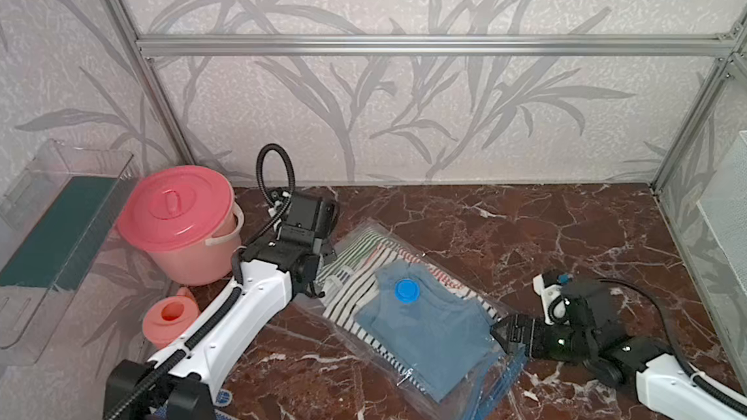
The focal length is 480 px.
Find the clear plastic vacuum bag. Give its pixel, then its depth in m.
(425, 329), 0.916 m
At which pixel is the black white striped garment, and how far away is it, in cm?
(341, 297), 98.7 cm
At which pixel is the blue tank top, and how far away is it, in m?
(440, 337), 0.918 m
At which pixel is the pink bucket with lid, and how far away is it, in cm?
(189, 218), 91.5 cm
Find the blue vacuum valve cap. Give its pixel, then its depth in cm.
(407, 290), 96.5 cm
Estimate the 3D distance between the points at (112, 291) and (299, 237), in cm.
50.6
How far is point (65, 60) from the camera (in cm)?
79.6
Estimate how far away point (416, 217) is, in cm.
116.8
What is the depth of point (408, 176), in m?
1.26
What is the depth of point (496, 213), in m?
1.17
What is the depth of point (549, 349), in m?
0.75
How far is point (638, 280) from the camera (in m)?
1.05
